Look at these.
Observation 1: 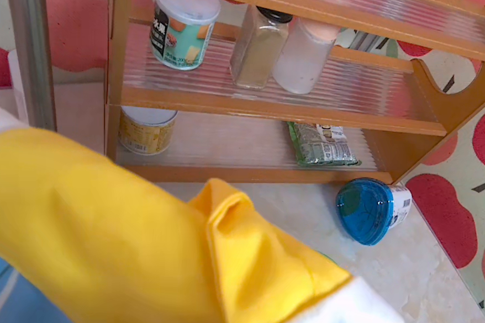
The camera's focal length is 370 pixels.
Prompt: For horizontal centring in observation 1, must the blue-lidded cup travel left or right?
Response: left

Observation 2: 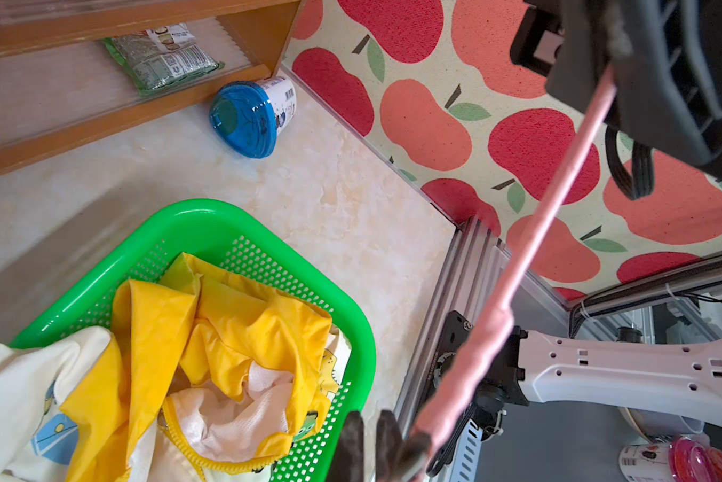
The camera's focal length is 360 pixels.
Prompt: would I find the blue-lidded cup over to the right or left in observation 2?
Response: left

